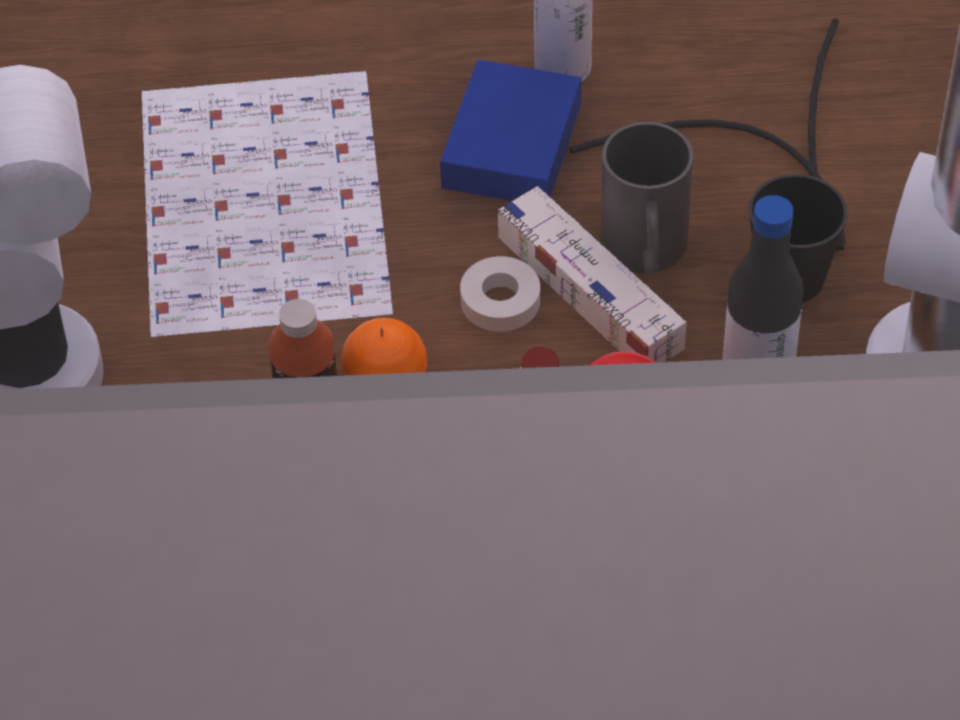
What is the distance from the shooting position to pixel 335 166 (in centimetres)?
243.0

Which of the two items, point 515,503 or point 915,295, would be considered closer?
point 515,503

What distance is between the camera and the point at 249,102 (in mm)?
2483

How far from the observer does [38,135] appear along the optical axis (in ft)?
6.65

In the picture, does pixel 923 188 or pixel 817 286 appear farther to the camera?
pixel 817 286

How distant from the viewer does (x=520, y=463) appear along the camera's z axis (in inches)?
66.28

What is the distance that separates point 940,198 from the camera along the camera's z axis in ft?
6.75

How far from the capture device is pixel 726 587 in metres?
1.80

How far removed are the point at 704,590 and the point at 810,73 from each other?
32.36 inches

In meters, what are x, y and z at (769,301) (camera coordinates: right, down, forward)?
(0.230, -0.047, 2.126)

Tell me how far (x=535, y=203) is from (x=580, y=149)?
0.359 feet

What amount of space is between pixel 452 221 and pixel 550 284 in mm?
116

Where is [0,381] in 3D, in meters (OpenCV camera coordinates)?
(-0.401, 0.018, 2.233)

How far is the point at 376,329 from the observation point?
222.6 cm

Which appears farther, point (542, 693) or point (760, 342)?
point (760, 342)

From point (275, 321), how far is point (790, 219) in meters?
0.49

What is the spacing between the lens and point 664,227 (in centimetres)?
230.1
